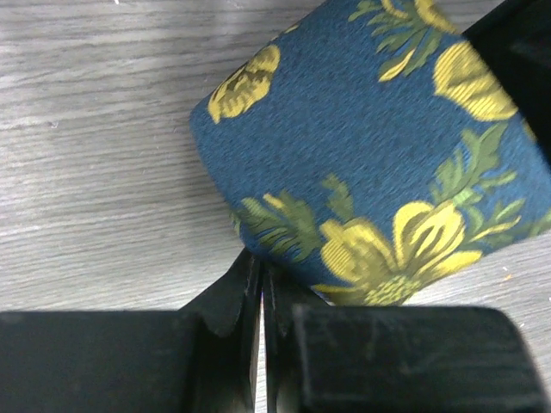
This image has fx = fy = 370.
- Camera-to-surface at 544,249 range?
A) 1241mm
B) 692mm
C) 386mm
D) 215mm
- D
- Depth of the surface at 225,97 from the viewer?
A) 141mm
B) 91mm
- B
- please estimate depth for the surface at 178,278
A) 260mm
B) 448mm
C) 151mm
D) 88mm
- C
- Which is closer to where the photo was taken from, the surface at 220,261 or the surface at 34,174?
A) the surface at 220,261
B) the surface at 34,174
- B
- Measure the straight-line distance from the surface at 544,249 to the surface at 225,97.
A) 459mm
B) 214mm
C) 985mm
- B
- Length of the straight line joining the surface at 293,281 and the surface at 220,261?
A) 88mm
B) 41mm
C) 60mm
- C
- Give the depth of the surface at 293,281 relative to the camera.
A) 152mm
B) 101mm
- B
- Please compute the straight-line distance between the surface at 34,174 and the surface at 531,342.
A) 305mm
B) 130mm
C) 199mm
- A
